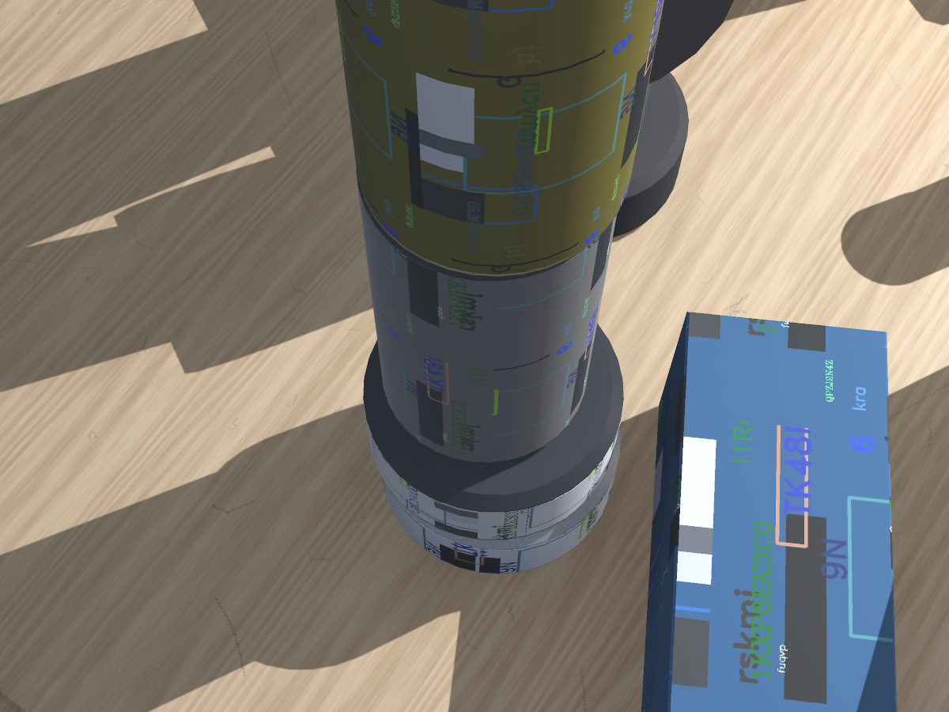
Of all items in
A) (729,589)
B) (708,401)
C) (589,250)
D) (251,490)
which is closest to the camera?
(589,250)

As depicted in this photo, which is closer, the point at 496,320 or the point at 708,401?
the point at 496,320

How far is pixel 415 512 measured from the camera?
17.66 inches

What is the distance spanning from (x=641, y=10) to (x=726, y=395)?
0.205 meters

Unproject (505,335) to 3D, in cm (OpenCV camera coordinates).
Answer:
(0.8, -0.5, 34.7)

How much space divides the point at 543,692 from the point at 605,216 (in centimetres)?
21.3

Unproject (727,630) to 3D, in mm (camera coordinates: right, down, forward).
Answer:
(74, 80, 399)

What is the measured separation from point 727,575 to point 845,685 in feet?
0.149

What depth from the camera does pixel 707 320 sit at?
1.461ft

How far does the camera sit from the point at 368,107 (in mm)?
277

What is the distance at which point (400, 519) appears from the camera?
48.1cm

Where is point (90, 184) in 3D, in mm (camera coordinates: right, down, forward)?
(-157, -70, 557)

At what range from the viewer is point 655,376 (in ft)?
1.702

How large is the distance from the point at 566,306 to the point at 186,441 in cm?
21.1

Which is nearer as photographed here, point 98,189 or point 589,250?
point 589,250

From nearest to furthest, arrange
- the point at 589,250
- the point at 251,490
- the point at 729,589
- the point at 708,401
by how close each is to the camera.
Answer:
the point at 589,250, the point at 729,589, the point at 708,401, the point at 251,490

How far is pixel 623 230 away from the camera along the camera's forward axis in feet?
1.773

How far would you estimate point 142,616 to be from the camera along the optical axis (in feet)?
1.560

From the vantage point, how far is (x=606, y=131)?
276 mm

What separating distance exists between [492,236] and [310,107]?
299 mm

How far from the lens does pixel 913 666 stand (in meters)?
0.469

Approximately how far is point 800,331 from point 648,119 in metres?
0.127

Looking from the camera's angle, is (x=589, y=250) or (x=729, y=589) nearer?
(x=589, y=250)
